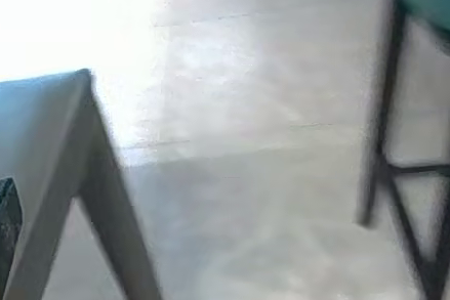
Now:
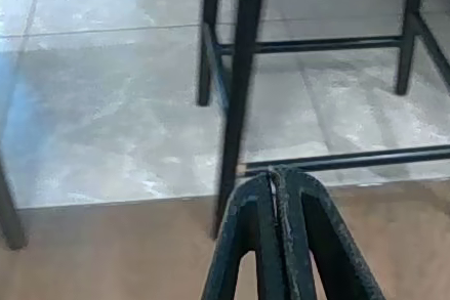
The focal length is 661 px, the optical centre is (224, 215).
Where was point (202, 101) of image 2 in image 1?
[366, 221]
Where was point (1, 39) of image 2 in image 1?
[142, 148]
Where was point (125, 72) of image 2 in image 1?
[276, 184]
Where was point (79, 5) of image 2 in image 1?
[217, 103]
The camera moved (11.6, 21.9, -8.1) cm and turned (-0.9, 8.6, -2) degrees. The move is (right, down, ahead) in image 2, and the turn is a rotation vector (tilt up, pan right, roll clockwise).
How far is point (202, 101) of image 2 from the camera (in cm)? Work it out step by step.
Match in image 1: (366, 221)
Lens distortion: small
With the camera's turn undone = (366, 221) rotated by (0.9, -8.6, 2) degrees = (265, 214)
Parallax in y = 214 − 101 = 113 px
Pixels from centre = 214 − 215 = -1 px
Depth = (focal length × move down − pixels from centre × move ahead) ÷ parallax = (661 × 21.9 − (-1) × (-8.1)) ÷ 113 = (14475.9 − 8.1) ÷ 113 = 14467.8 ÷ 113 = 128.0 cm
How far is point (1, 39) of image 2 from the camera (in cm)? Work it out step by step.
Match in image 1: (142, 148)
Lens distortion: small
With the camera's turn undone = (142, 148) rotated by (0.9, -8.6, 2) degrees = (41, 131)
Parallax in y = 131 − 39 = 92 px
Pixels from centre = 131 − 215 = -84 px
Depth = (focal length × move down − pixels from centre × move ahead) ÷ parallax = (661 × 21.9 − (-84) × (-8.1)) ÷ 92 = (14475.9 − 680.4) ÷ 92 = 13795.5 ÷ 92 = 150.0 cm
